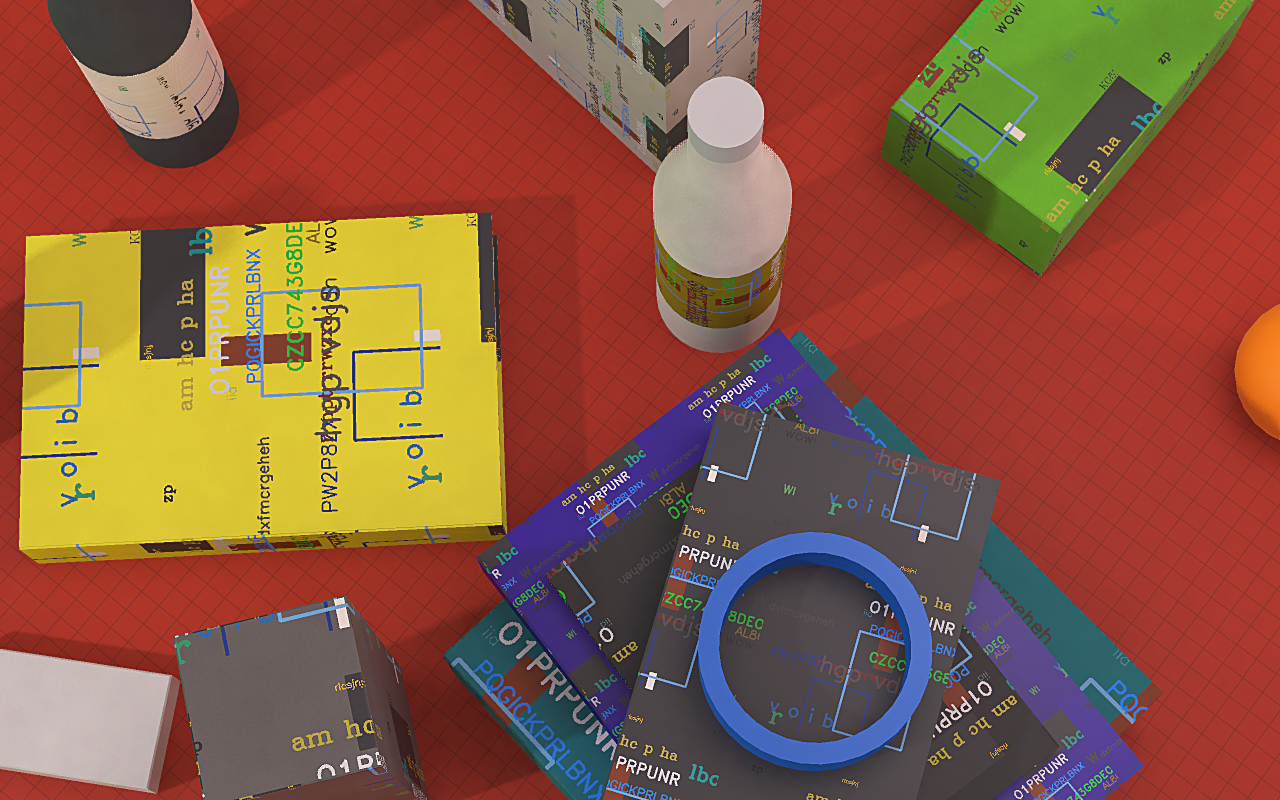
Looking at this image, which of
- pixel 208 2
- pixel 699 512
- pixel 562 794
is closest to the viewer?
pixel 699 512

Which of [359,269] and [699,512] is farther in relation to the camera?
[359,269]

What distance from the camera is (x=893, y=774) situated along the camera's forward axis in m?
0.933

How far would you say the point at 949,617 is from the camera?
0.949 meters

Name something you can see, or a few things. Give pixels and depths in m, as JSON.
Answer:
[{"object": "bottle", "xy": [721, 222], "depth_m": 0.973}]

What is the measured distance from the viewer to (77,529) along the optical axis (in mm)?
1076

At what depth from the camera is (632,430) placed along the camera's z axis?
111.8 centimetres

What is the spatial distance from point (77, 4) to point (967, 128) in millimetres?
406

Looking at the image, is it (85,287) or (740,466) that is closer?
(740,466)

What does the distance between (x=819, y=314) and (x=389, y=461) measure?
221 millimetres

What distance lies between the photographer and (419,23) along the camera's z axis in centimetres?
117.6

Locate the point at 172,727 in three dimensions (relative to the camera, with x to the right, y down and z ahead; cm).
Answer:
(-21.7, 15.2, 108.4)

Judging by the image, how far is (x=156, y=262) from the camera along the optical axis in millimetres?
1109

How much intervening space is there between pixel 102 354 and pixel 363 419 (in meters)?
0.128

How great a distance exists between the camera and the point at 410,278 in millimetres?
1105

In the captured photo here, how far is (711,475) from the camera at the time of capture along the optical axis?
967 millimetres

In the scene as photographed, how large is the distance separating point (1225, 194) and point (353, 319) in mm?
429

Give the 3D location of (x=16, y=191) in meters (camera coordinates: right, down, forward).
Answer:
(-0.309, -0.103, 1.156)
